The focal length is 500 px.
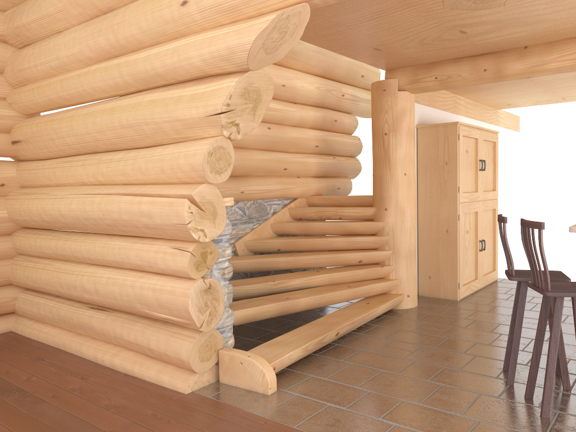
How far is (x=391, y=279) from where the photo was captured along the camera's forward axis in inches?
249

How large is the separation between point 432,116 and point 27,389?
6.16 metres

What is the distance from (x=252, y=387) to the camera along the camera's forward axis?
389cm

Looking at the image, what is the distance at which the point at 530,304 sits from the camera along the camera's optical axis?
648 cm

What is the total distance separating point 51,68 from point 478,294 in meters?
6.09

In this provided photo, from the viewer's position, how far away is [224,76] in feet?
12.2

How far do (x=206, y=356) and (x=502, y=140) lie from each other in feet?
27.9

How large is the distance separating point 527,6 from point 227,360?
150 inches

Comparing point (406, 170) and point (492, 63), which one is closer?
point (492, 63)

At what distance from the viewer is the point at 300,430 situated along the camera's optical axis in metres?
3.25

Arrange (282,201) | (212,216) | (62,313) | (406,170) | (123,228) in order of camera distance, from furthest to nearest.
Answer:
(282,201), (406,170), (62,313), (123,228), (212,216)

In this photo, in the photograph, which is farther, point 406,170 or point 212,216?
point 406,170

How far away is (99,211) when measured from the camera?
4.40 m

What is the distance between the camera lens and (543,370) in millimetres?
4178

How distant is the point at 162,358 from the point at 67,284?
4.96 ft

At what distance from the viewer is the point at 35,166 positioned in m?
5.51

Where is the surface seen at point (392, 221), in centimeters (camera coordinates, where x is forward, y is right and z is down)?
(636, 133, 8)

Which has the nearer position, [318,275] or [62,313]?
[62,313]

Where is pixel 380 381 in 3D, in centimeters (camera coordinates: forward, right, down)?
(404, 75, 134)

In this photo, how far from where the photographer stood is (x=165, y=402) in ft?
12.2

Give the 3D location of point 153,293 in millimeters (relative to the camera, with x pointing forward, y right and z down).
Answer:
(4050, -1094, 632)

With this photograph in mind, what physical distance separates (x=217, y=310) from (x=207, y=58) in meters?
1.93

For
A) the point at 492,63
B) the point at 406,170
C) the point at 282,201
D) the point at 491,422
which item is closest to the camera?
the point at 491,422
